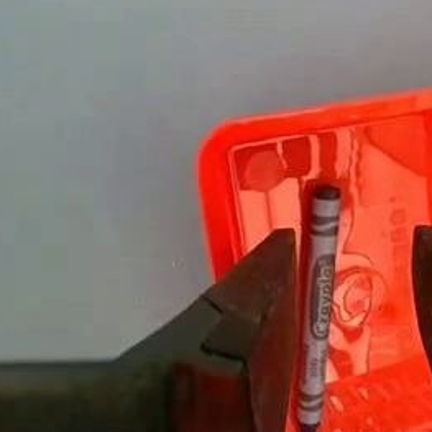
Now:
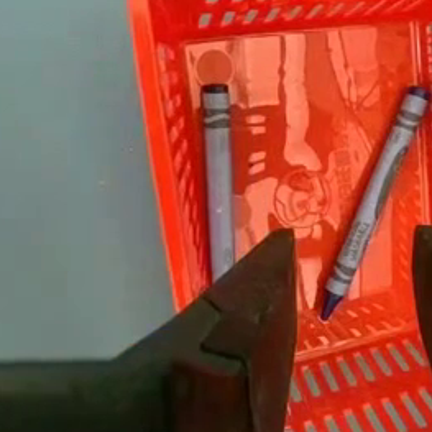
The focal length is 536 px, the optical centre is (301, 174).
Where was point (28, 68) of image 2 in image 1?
[59, 189]
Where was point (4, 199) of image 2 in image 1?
[38, 331]
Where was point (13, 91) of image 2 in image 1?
[43, 215]
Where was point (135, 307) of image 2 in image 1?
hidden
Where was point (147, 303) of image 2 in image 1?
hidden
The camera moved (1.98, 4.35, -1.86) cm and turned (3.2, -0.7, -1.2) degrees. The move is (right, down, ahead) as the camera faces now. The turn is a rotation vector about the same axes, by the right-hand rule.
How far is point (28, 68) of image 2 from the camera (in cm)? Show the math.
Match in image 1: (59, 189)
Lens distortion: small
With the camera's turn undone = (59, 189) rotated by (-3.2, 0.7, 1.2) degrees = (66, 214)
Disparity in y = 214 - 68 = 146 px
Pixels from centre = 214 - 174 = 40 px
Depth = (focal length * move down - pixels from centre * move ahead) / disparity = (536 * 4.35 - 40 * (-1.86)) / 146 = (2331.6 - (-74.4)) / 146 = 2406 / 146 = 16.5 cm
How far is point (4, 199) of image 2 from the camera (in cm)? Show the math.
Match in image 1: (38, 331)
Lens distortion: small
With the camera's turn undone = (38, 331) rotated by (-3.2, 0.7, 1.2) degrees = (38, 357)
Disparity in y = 357 - 199 = 158 px
Pixels from centre = 357 - 174 = 183 px
Depth = (focal length * move down - pixels from centre * move ahead) / disparity = (536 * 4.35 - 183 * (-1.86)) / 158 = (2331.6 - (-340.38)) / 158 = 2671.98 / 158 = 16.9 cm
